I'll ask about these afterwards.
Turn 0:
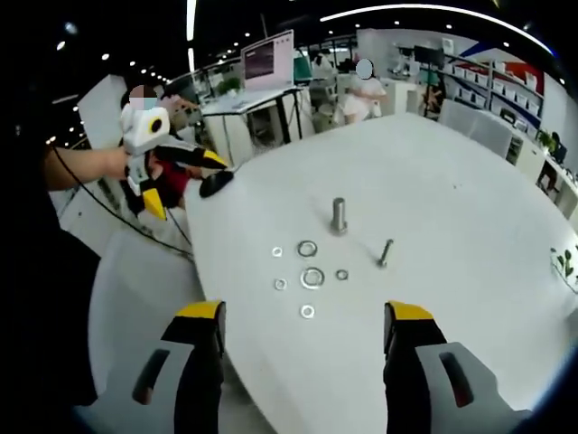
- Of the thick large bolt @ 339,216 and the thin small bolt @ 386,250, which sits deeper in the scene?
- The thick large bolt, I'd say.
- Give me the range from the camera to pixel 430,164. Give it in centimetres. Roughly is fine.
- Looks like 44cm.
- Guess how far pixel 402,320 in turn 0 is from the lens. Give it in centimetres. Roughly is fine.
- Roughly 8cm from the viewpoint.
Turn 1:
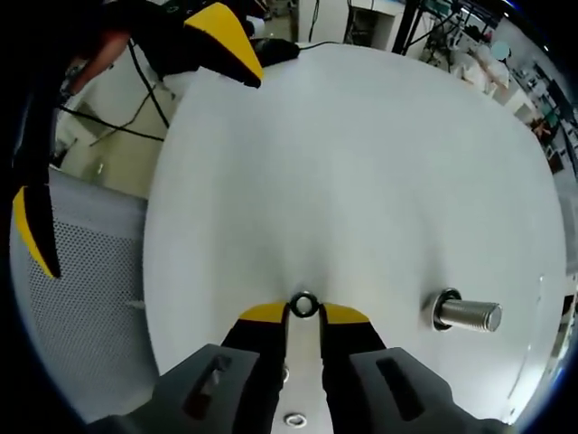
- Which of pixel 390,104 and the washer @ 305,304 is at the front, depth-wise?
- The washer @ 305,304, it seems.
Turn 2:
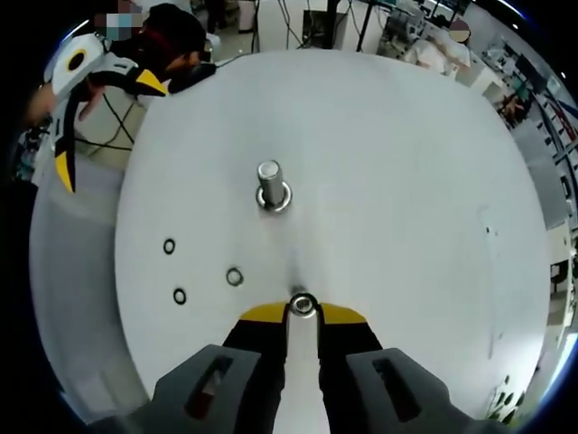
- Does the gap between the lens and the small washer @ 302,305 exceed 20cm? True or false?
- false
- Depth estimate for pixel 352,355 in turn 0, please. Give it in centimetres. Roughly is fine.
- Pixel 352,355 in turn 0 sits about 18cm away.
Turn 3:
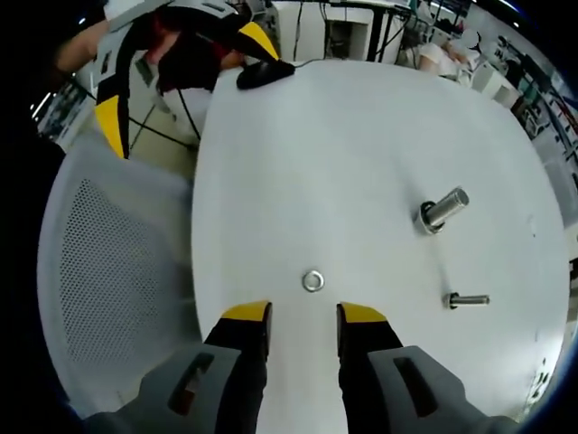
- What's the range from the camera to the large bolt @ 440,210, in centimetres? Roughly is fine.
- About 14cm.
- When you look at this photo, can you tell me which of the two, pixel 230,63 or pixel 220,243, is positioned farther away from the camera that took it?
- Pixel 230,63.
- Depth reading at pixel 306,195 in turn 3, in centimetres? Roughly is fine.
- Roughly 19cm.
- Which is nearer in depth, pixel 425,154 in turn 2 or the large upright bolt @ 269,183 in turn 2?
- The large upright bolt @ 269,183 in turn 2 is closer.
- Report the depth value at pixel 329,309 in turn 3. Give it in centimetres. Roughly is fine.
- About 15cm from the camera.
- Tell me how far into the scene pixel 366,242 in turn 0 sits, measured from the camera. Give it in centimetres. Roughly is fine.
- Maybe 30cm.
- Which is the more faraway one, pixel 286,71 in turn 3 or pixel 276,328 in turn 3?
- Pixel 286,71 in turn 3 is the farther one.
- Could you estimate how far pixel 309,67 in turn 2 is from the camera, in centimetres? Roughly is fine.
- I'd say 29cm.
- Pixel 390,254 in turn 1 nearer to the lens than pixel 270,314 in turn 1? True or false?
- false
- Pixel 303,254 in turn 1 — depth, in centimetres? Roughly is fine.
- I'd estimate 13cm.
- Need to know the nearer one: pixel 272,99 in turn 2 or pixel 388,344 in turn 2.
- Pixel 388,344 in turn 2 is closer.
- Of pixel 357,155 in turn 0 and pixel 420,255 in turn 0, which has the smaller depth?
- Pixel 420,255 in turn 0, it seems.
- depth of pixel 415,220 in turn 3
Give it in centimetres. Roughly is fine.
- It's 17cm away.
